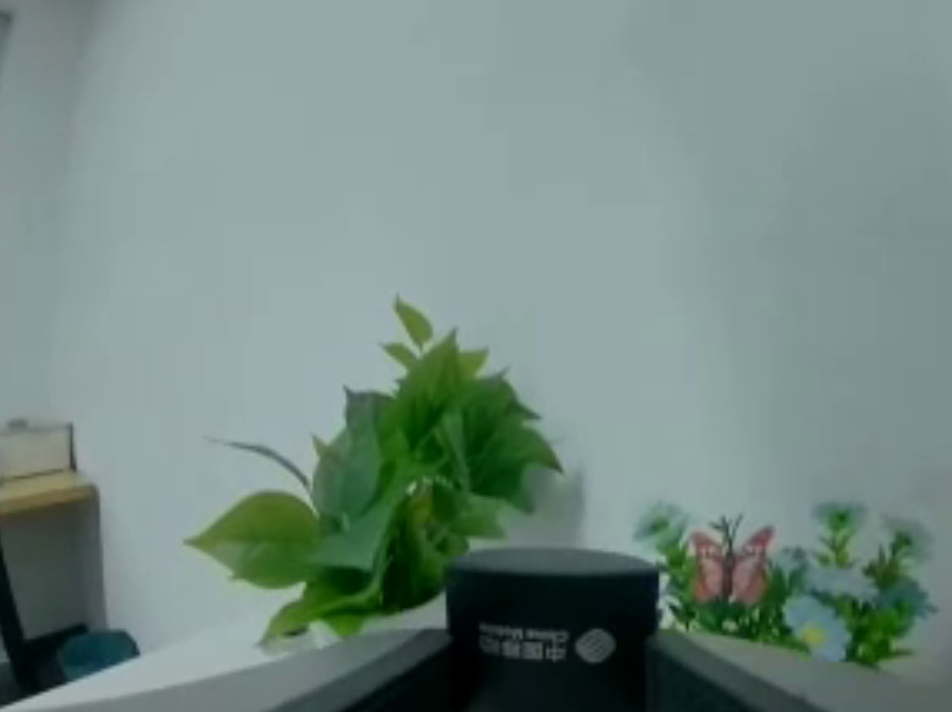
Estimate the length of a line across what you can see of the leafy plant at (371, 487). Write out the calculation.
Actual size ≈ 21.4 cm
Endpoints: (259, 588), (497, 374)
Apparent size = √((497 - 259)² + (588 - 374)²) = 320 px
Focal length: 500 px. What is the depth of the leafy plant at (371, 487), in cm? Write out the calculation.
Depth = focal length · actual size / apparent size = 500 · 21.4 / 320 = 33.4 cm
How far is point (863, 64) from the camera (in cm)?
28.6
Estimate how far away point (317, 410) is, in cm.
56.5
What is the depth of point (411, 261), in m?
0.481
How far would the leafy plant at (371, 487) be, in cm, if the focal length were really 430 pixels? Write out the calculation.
Depth = focal length · actual size / apparent size = 430 · 21.4 / 320 = 28.8 cm
